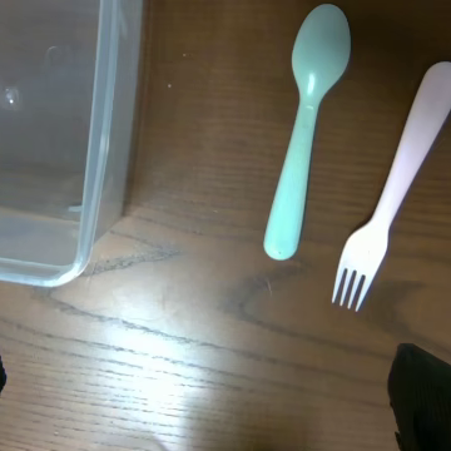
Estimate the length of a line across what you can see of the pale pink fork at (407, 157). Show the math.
True span: about 16.1 cm
Edges: (340, 304), (450, 63)
Span in pixels = sqrt((450 - 340)^2 + (304 - 63)^2) = 265 px
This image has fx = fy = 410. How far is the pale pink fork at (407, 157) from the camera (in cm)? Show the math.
Depth = focal length * true span / span in pixels = 410 * 16.1 / 265 = 24.9 cm
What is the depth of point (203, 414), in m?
0.297
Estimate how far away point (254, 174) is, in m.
0.265
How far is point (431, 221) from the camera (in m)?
0.258
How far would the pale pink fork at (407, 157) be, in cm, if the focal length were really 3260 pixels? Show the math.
Depth = focal length * true span / span in pixels = 3260 * 16.1 / 265 = 198.1 cm
